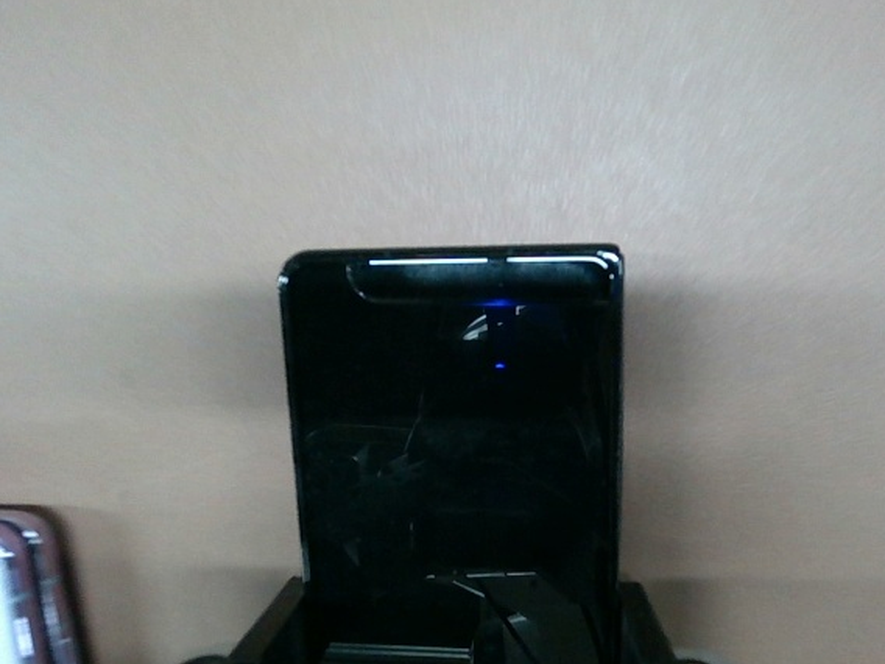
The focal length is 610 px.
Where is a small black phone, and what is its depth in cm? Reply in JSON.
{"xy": [455, 371], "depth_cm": 12.4}
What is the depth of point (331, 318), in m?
0.123
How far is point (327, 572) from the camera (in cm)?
13.6
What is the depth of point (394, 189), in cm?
13.8
